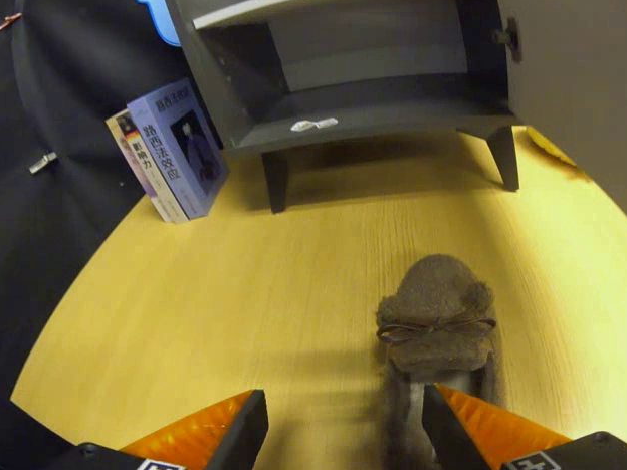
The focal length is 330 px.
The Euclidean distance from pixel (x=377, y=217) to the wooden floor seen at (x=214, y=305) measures 23cm.
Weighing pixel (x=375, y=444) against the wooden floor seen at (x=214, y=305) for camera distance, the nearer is pixel (x=375, y=444).
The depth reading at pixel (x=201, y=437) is 9cm.
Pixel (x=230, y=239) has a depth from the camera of 46cm.
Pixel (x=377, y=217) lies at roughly 41cm from the camera.
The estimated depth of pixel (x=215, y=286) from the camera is 39cm.
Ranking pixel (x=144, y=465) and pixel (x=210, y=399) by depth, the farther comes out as pixel (x=210, y=399).
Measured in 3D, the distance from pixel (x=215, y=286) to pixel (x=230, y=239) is 10cm.
